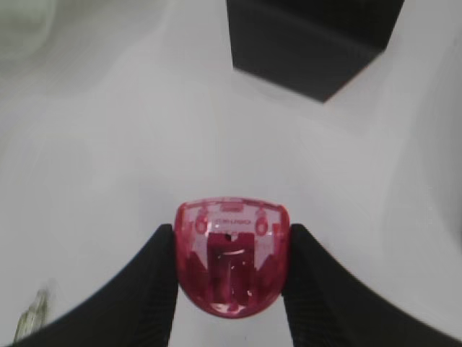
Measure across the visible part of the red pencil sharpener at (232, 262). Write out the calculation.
Actual size ≈ 4.1 cm
Endpoints: (232, 197), (232, 318)
Size in pixels = 318 − 197 = 121 px
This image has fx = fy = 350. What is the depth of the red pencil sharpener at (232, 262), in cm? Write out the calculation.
Depth = focal length × actual size / size in pixels = 350 × 4.1 / 121 = 11.9 cm
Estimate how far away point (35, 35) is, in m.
0.255
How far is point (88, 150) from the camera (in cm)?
25.5
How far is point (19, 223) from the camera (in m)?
0.257
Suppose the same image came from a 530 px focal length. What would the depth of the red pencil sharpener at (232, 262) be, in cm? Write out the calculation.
Depth = focal length × actual size / size in pixels = 530 × 4.1 / 121 = 18.0 cm
